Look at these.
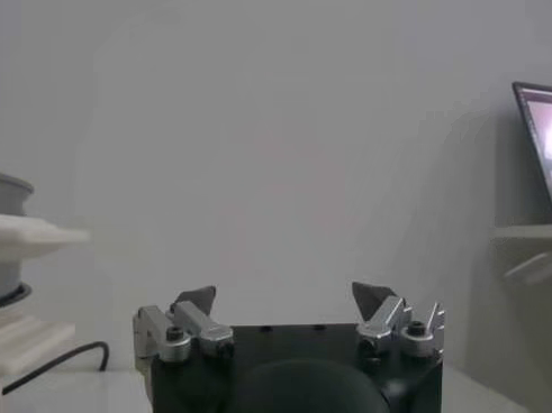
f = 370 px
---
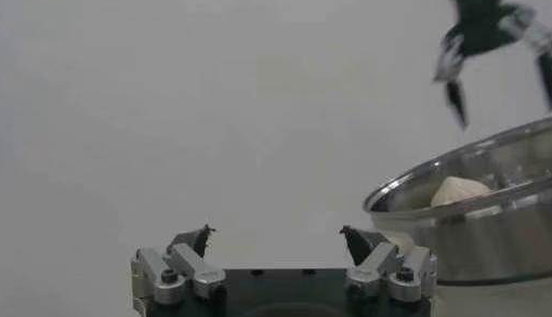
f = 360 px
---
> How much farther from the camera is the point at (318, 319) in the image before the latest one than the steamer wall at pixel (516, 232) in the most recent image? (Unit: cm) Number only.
23.9
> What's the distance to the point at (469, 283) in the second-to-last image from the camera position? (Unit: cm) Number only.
55.6
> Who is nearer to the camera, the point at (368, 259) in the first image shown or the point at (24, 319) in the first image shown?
point at (24, 319) in the first image shown
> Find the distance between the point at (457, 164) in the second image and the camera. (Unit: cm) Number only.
51.8
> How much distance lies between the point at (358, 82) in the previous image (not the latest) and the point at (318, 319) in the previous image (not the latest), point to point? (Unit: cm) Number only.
35.2
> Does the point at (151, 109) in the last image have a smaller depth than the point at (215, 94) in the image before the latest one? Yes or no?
no
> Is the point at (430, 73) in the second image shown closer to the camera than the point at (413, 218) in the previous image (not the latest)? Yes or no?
no
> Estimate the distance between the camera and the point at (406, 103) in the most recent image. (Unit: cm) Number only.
69.1
